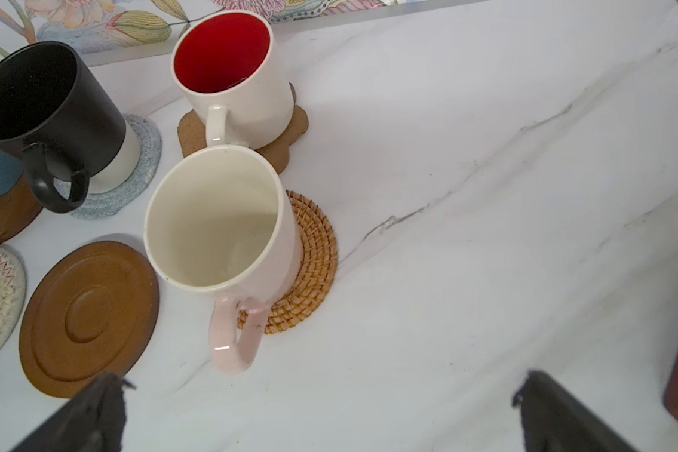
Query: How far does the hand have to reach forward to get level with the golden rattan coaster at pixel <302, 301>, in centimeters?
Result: 16.1 centimeters
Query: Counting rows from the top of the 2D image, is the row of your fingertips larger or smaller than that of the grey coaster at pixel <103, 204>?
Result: larger
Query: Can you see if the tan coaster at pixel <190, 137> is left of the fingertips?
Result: yes
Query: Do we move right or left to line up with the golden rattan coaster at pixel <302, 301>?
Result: left
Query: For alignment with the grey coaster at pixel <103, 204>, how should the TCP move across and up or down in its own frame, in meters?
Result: left by 0.198 meters; down by 0.099 meters
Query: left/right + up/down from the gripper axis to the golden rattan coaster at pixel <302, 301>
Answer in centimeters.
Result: left by 1.4 centimeters; down by 12.3 centimeters
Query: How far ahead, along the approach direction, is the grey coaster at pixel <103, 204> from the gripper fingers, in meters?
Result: 0.248 meters
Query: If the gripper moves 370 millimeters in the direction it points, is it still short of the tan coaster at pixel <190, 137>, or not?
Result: no
